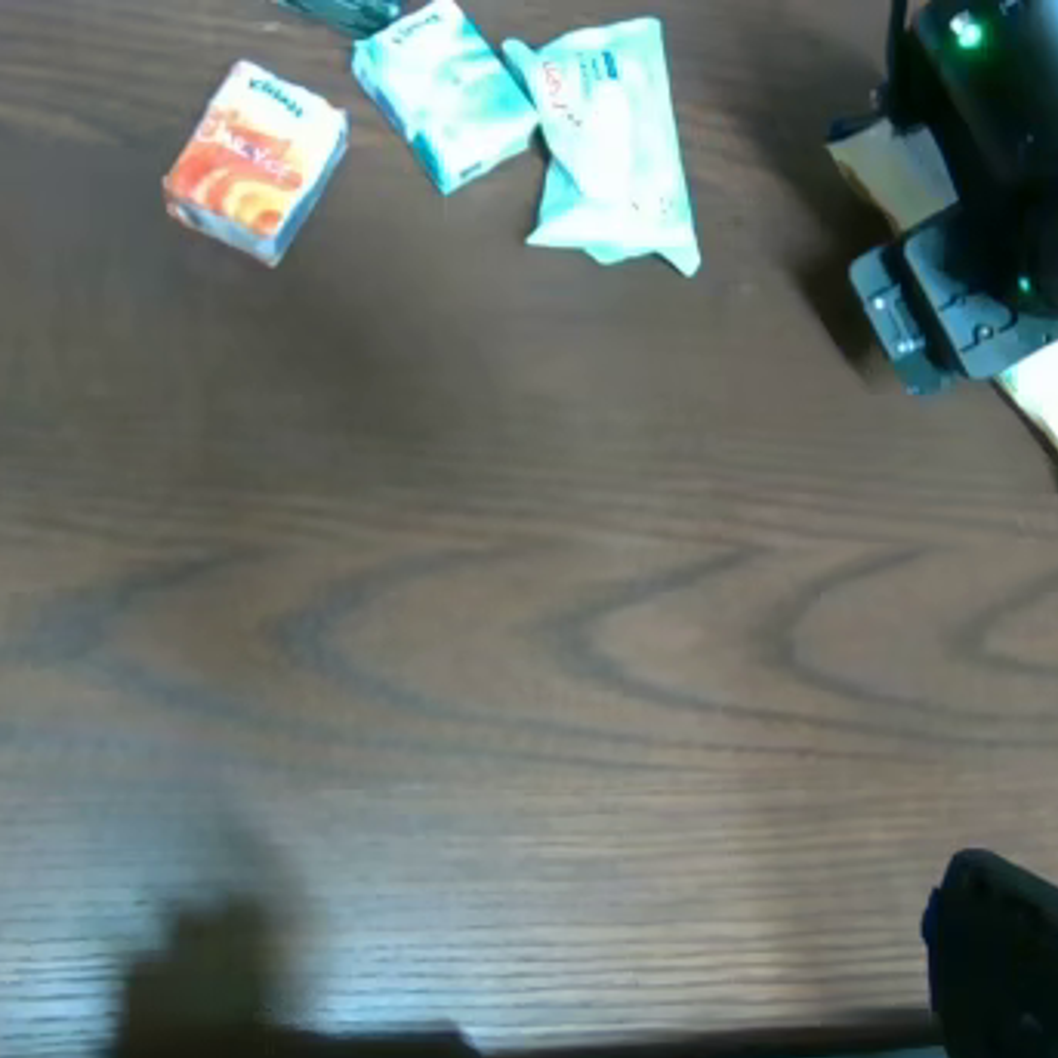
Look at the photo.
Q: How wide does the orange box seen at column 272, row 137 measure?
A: 5.4 cm
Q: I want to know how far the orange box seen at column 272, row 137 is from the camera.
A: 42.1 cm
